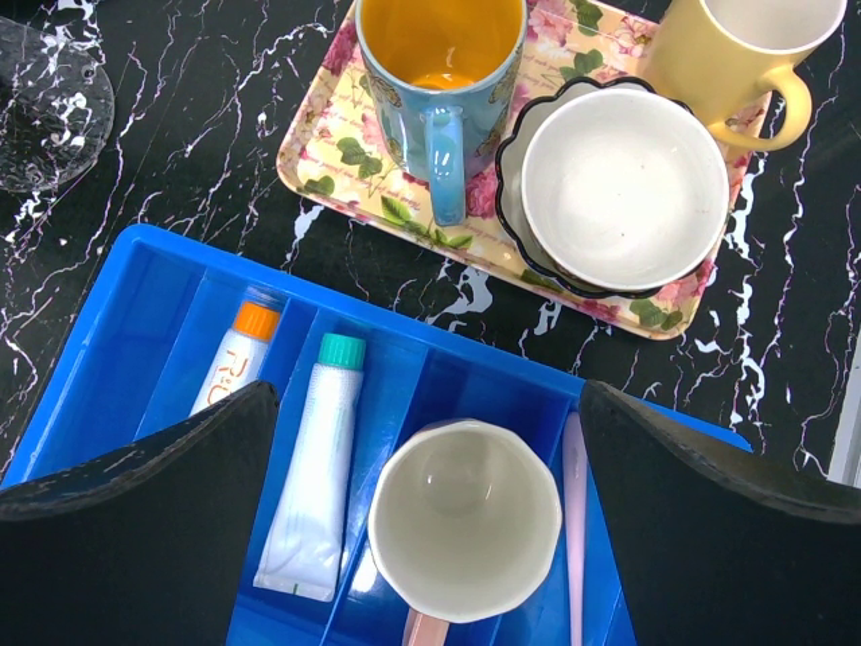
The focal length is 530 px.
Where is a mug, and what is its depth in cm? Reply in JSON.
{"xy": [721, 53], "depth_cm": 28.0}
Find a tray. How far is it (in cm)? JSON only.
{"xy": [579, 37], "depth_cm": 38.0}
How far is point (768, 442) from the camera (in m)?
0.345
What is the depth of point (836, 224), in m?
0.366
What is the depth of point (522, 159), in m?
0.314
